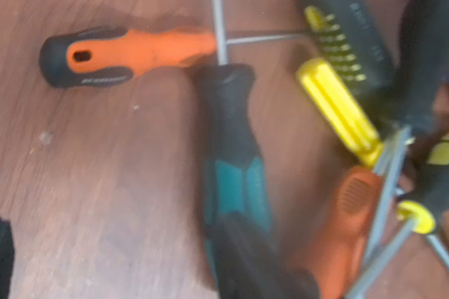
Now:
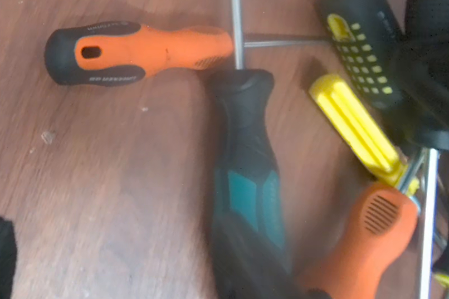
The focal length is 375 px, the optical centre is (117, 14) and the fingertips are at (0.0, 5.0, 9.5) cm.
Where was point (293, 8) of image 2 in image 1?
[272, 4]
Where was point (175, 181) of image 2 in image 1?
[168, 174]
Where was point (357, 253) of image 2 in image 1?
[336, 233]
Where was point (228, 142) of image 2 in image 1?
[215, 134]
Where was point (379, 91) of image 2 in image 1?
[353, 78]
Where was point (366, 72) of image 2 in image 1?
[341, 60]
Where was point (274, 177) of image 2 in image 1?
[258, 163]
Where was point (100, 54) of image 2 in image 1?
[91, 57]
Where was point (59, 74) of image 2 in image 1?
[54, 78]
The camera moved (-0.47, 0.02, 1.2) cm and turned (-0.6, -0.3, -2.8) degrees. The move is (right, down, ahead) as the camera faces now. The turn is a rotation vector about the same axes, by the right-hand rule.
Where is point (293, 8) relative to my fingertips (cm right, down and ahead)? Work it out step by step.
In image 1: (272, 4)
Lens distortion: small
Corrected for the turn = (272, 4) rotated by (0.6, 0.3, 2.8) degrees = (275, 8)
Parallax in x = 275 - 293 = -18 px
Pixels from centre = 275 - 117 = 158 px
Depth = (focal length · move right - pixels from centre · move ahead) / parallax = (375 · (-0.47) - 158 · 1.2) / (-18) = (-176.25 - 189.6) / (-18) = -365.85 / (-18) = 20.3 cm
Right of the camera = (x - centre x) · depth / focal length = (293 - 117) · 20.3 / 375 = 9.5 cm
Down from the camera = (y - centre y) · depth / focal length = (8 - 14) · 20.3 / 375 = -0.3 cm
Offset = (right, down, depth) - fingertips = (9.5, -0.3, 20.3) - (0.0, 5.0, 9.5) = (9.5, -5.3, 10.8) cm
Is that point where the fingertips would close? no
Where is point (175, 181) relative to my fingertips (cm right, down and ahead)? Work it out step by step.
In image 1: (168, 174)
Lens distortion: small
Corrected for the turn = (168, 174) rotated by (0.6, 0.3, 2.8) degrees = (162, 172)
Parallax in x = 162 - 175 = -13 px
Pixels from centre = 162 - 117 = 45 px
Depth = (focal length · move right - pixels from centre · move ahead) / parallax = (375 · (-0.47) - 45 · 1.2) / (-13) = (-176.25 - 54) / (-13) = -230.25 / (-13) = 17.7 cm
Right of the camera ≈ 2.8 cm
Down from the camera ≈ 7.4 cm
Offset = (right, down, depth) - fingertips = (2.8, 7.4, 17.7) - (0.0, 5.0, 9.5) = (2.8, 2.4, 8.2) cm
Is that point where the fingertips would close? no
